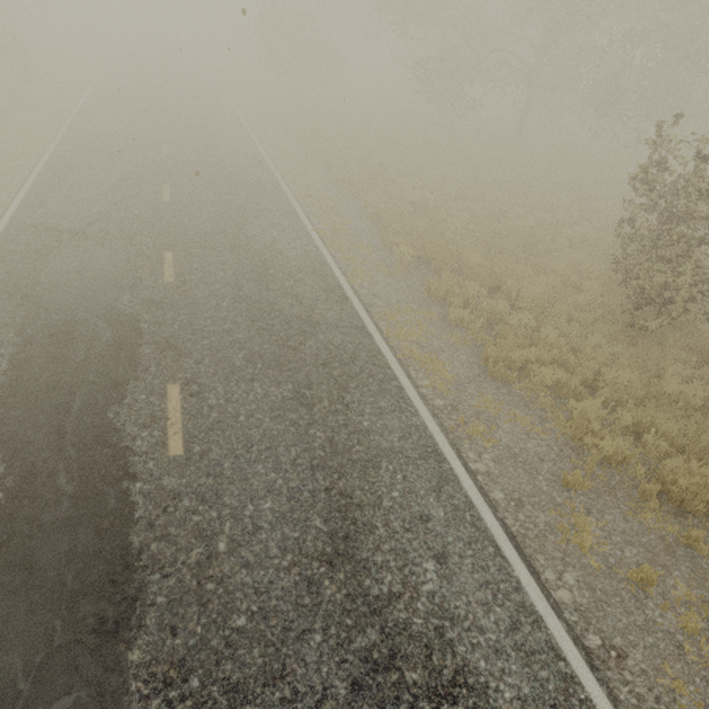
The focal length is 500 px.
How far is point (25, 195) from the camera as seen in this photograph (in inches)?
546

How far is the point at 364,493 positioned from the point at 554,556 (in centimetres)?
243

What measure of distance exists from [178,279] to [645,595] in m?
9.46

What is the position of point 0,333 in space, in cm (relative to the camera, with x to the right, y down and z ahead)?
(-576, -32, 838)

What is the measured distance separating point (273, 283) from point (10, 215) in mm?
7143

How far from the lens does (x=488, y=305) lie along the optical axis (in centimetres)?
1077

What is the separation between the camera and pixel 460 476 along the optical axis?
21.9ft

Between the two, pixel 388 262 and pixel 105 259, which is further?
pixel 388 262

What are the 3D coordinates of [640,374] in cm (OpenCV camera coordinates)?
(542, 39, 933)

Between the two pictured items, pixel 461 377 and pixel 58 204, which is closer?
pixel 461 377

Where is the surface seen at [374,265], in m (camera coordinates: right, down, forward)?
(0.51, -2.17, 12.65)

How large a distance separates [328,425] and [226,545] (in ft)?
7.61

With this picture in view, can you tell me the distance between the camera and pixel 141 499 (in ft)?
18.9

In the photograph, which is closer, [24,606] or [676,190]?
[24,606]

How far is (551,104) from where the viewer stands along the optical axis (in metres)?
32.5

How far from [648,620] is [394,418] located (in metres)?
3.98

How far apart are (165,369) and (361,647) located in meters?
5.09

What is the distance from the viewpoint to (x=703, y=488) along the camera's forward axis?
6551mm

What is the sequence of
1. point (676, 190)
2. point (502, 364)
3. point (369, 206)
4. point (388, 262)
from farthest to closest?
point (369, 206) > point (388, 262) > point (676, 190) > point (502, 364)

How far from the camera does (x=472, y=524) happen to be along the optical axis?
6.00 metres

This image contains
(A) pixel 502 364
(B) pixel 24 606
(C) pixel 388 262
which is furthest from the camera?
(C) pixel 388 262
